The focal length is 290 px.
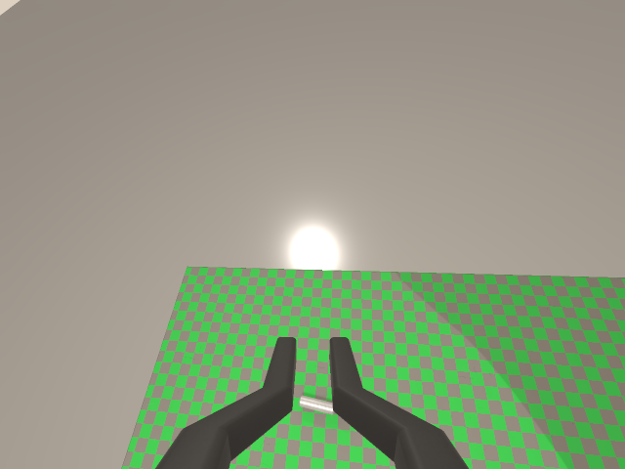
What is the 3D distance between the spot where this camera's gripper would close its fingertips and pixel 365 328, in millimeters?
313

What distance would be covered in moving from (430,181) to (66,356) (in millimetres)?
1968

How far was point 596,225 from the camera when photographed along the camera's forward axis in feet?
4.45

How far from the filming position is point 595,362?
13.80 inches

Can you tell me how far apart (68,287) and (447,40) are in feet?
9.96

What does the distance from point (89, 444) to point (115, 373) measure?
247 mm

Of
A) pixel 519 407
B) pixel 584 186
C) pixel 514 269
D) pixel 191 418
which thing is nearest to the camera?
pixel 519 407

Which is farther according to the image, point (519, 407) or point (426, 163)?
point (426, 163)

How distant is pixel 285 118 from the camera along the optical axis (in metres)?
2.01

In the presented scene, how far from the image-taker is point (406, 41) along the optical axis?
2.34m

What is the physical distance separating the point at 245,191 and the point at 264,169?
0.19 m

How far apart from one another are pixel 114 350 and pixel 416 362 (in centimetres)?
142.9

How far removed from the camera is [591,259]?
1.28 meters

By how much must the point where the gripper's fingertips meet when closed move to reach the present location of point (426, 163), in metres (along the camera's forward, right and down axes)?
(1.553, 0.650, -0.447)

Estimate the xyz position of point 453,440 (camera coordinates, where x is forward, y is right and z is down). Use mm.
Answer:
(328, 159, 232)

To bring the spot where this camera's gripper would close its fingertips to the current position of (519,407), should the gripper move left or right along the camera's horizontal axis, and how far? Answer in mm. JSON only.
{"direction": "right", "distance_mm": 239}

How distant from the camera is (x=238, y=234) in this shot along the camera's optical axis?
1.55 m

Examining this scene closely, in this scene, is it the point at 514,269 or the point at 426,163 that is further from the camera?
the point at 426,163

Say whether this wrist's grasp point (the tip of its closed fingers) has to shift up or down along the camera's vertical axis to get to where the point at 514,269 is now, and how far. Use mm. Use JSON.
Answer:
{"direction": "down", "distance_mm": 111}

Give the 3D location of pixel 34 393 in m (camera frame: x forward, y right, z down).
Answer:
(1.249, -1.192, 0.681)

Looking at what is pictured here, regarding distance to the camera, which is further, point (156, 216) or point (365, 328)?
point (156, 216)

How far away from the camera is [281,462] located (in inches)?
13.19

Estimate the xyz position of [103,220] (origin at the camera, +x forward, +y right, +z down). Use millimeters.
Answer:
(1719, -1237, -84)

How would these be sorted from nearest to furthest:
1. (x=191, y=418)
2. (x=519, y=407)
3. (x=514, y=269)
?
(x=519, y=407) < (x=191, y=418) < (x=514, y=269)

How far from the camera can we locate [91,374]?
4.143ft

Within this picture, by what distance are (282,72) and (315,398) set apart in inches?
97.04

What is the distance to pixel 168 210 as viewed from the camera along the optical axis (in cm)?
170.0
